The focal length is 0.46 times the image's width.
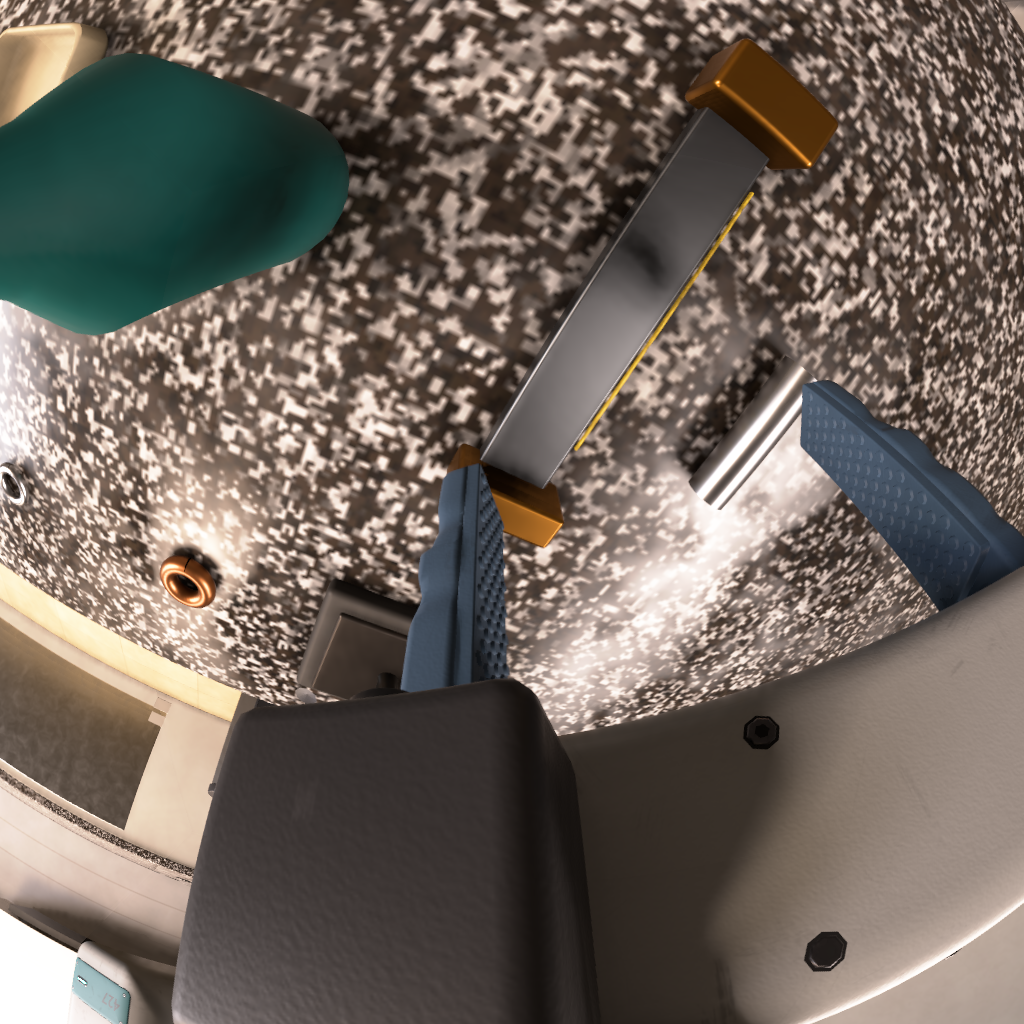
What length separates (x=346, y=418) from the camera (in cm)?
18.1

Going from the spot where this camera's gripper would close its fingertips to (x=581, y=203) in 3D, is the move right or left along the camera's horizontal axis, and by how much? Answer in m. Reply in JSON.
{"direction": "right", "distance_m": 0.029}

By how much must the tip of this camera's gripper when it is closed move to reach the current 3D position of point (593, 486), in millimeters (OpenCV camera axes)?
(41, -5, 68)

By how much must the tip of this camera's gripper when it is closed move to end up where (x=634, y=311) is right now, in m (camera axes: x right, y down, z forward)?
(0.048, -0.064, 0.015)

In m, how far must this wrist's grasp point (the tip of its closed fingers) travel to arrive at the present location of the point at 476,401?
0.058

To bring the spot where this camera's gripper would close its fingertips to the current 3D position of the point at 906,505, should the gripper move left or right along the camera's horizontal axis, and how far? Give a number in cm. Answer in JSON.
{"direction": "right", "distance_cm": 9.3}

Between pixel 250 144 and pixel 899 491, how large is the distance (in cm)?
15.6

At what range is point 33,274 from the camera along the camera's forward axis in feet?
0.124

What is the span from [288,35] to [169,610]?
31.3 centimetres

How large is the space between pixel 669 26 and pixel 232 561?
310mm

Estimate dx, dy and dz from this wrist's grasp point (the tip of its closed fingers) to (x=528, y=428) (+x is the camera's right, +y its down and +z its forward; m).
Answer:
(0.011, -0.026, 0.040)

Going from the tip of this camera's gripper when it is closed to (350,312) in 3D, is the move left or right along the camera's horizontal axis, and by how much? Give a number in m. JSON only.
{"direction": "left", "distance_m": 0.054}

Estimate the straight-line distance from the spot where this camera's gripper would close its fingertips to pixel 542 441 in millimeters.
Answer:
51

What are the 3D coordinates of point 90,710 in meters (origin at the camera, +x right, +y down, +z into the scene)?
(-2.161, 1.018, 1.585)

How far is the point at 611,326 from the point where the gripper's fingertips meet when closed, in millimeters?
74

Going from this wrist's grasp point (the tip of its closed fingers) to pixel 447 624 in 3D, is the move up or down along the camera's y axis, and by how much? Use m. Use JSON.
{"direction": "down", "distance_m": 0.026}

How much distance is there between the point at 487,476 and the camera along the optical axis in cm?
17.7

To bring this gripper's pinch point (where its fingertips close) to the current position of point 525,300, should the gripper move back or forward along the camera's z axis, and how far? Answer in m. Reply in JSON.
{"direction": "forward", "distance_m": 0.021}

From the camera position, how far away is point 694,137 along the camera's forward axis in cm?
11.4

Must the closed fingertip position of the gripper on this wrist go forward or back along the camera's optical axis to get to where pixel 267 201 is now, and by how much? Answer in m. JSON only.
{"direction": "back", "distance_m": 0.058}
